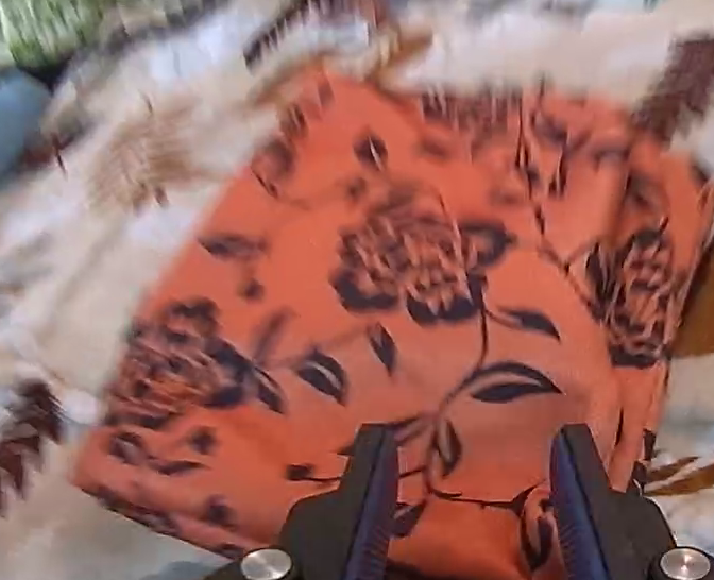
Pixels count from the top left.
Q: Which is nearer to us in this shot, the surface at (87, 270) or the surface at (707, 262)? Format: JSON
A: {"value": "surface at (707, 262)"}
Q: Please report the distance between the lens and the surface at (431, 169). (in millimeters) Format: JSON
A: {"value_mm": 322}
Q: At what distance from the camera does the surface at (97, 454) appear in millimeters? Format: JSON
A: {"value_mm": 264}
